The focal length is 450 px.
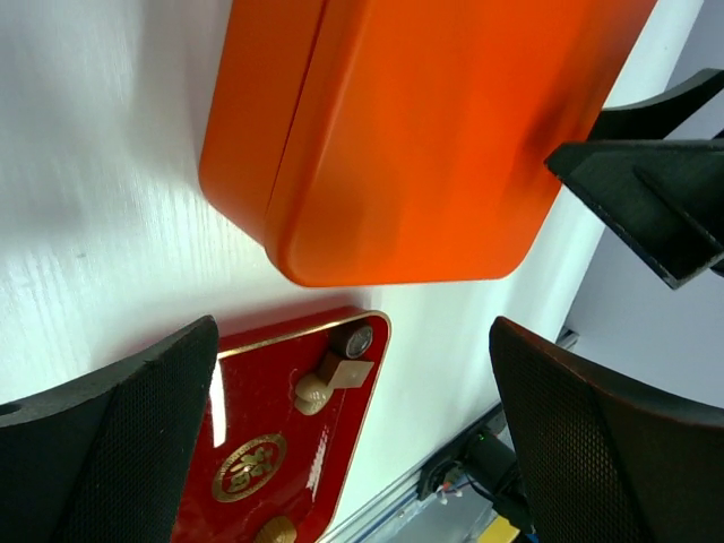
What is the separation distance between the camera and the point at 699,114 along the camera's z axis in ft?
1.813

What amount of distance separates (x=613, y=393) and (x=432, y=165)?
10.1 centimetres

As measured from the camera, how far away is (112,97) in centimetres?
14.5

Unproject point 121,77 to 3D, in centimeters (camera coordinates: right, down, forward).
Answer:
(-7.9, -6.4, 14.4)

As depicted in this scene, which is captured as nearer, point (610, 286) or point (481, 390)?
point (481, 390)

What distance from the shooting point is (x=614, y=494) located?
0.259ft

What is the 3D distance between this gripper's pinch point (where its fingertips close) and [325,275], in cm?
2.1

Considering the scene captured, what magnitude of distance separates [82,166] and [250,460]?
21.0 cm

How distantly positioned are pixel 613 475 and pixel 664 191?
156mm

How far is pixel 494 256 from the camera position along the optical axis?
0.227 metres

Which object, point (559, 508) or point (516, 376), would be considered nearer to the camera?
point (559, 508)

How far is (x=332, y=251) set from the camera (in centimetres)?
15.0

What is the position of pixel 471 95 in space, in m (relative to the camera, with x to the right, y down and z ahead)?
(0.038, -0.063, 0.156)

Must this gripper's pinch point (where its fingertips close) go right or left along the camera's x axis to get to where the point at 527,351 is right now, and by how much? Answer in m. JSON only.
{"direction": "right", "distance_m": 0.047}

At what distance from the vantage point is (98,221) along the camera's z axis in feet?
0.523

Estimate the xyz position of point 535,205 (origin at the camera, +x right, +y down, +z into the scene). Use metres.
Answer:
(0.090, -0.036, 0.230)

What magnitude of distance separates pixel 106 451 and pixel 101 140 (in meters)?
0.110

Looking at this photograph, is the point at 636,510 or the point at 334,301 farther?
the point at 334,301

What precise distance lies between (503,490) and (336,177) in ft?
1.735

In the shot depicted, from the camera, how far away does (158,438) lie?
0.104m

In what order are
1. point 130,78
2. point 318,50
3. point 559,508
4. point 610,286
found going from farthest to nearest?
point 610,286 > point 130,78 > point 318,50 > point 559,508

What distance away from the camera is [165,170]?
16.7 centimetres

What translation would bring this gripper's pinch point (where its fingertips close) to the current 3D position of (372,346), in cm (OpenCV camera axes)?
(1.0, 3.0, 14.7)

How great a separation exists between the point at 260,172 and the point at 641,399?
118 mm

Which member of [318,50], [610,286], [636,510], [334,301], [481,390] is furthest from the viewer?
[610,286]

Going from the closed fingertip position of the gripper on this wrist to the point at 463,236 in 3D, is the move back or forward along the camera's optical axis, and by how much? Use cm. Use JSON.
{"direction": "forward", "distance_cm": 4.9}

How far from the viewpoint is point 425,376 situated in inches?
16.34
